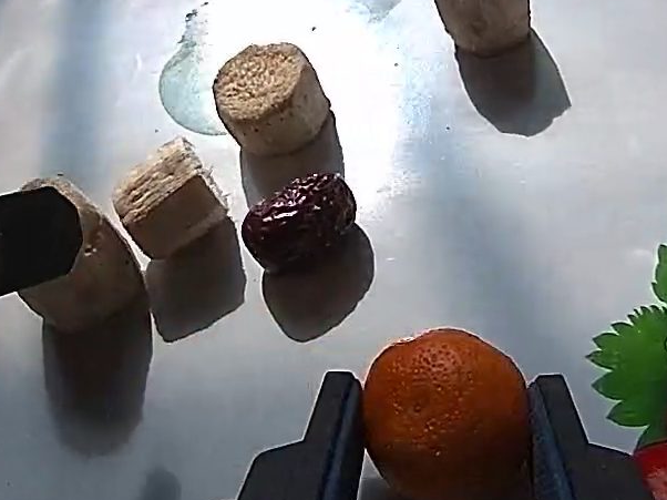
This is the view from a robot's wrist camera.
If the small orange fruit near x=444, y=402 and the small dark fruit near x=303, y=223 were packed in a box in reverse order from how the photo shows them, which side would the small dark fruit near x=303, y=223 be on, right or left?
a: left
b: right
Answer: b
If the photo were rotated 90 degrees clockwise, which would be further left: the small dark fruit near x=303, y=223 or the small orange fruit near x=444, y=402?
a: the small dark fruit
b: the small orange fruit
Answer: b
